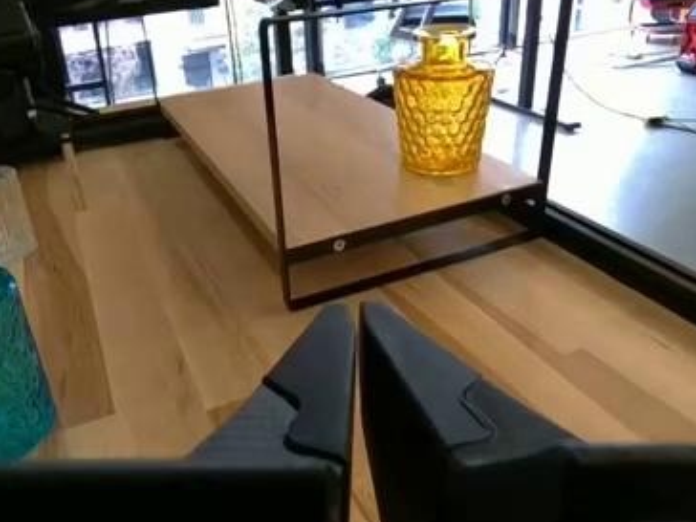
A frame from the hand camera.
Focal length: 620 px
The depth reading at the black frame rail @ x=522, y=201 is 46.8 centimeters.
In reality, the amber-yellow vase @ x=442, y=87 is 6.4 centimeters wide.
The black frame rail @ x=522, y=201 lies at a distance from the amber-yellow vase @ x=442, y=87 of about 11.2 centimeters.
